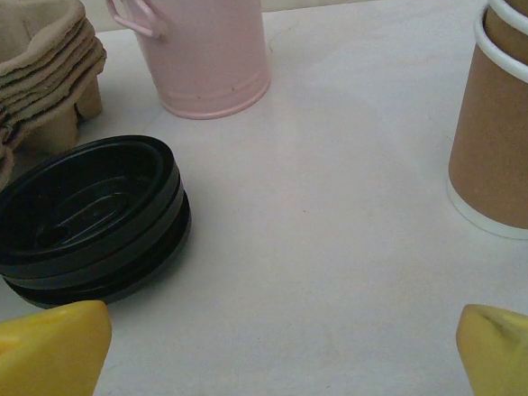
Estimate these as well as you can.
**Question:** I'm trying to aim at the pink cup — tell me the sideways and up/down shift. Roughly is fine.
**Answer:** Slide 52 mm left and 67 mm up.

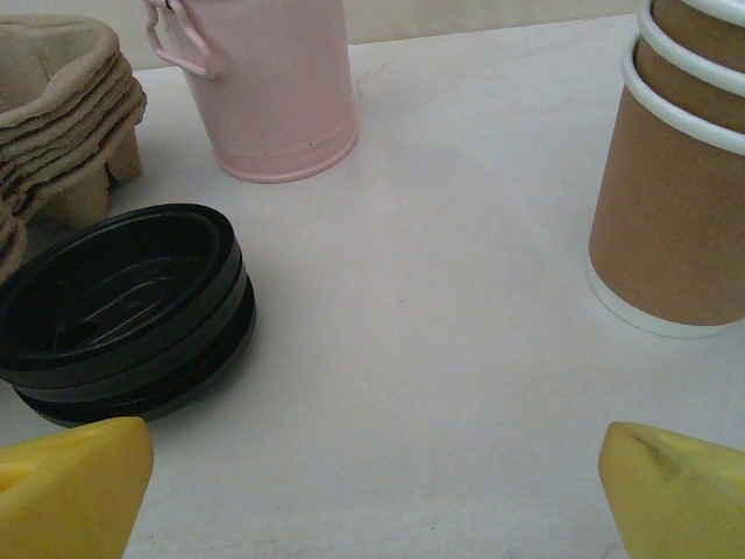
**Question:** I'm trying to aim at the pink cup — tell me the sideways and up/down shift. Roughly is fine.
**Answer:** Slide 52 mm left and 67 mm up.

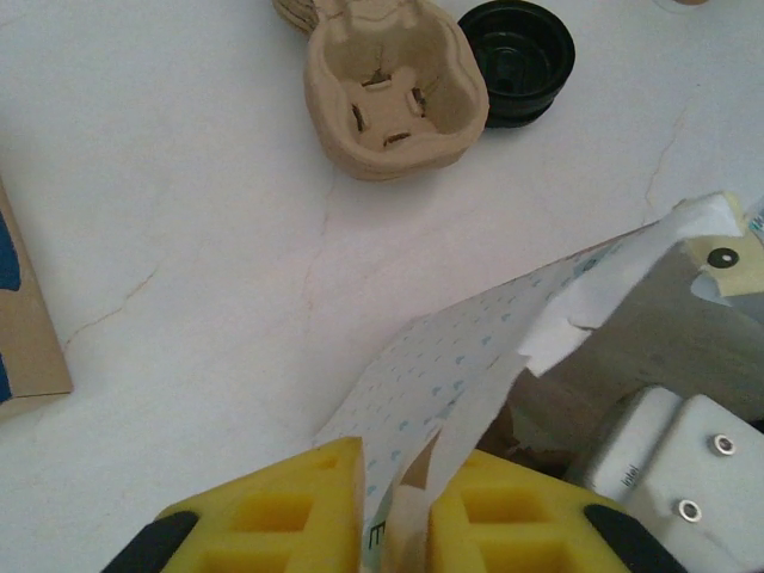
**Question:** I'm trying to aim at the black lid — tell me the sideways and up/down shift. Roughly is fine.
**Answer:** Slide 104 mm right and 80 mm up.

